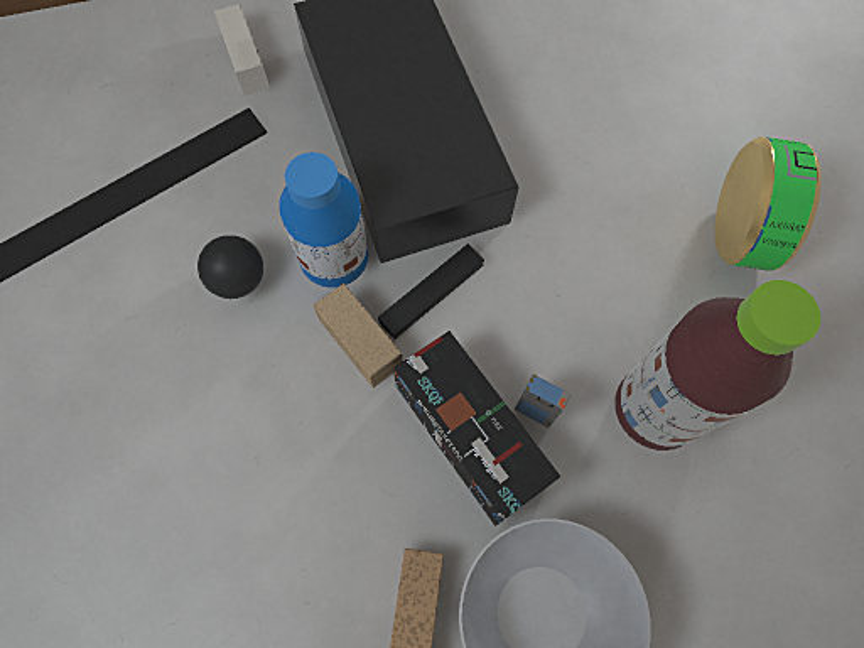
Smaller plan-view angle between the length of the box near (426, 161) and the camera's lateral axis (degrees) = 71
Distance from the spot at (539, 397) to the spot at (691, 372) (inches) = 4
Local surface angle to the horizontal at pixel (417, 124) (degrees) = 0
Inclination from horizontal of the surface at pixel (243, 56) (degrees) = 0
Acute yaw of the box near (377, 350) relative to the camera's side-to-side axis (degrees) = 51
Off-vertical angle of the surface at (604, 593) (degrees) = 36
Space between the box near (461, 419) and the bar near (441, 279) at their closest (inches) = 1
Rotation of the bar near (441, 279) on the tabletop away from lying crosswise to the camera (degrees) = 42
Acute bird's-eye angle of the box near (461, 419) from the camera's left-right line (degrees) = 55
